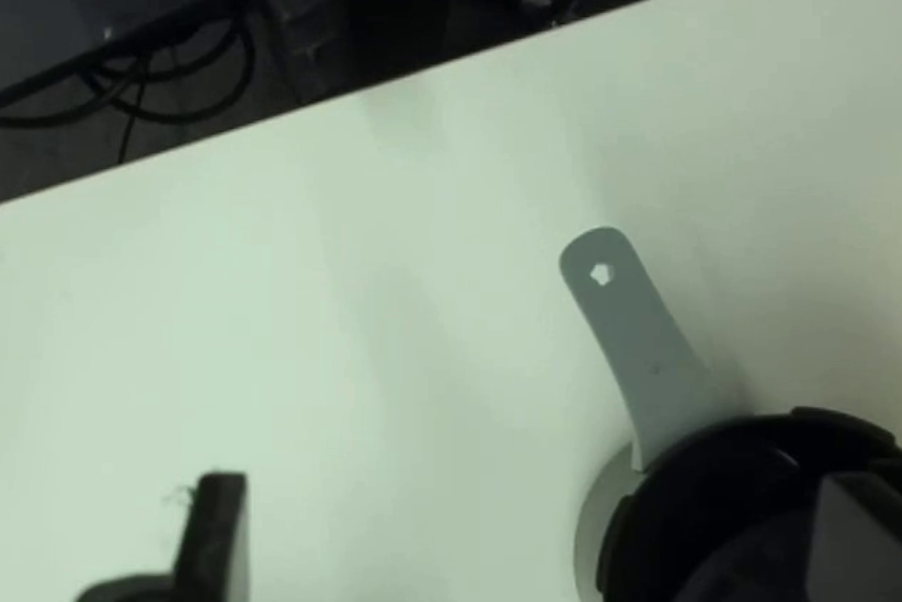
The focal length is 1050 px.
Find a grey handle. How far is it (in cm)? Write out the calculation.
Pixel: (679, 402)
Edge pixels: (578, 236), (687, 435)
Size in pixels = √((687 − 578)² + (435 − 236)²) = 227 px
Real size ≈ 7.4 cm
Depth = focal length × real size / size in pixels = 1050 × 7.4 / 227 = 34.2 cm
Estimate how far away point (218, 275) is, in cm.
42.6
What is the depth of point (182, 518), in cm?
42.7
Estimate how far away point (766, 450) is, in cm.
32.2
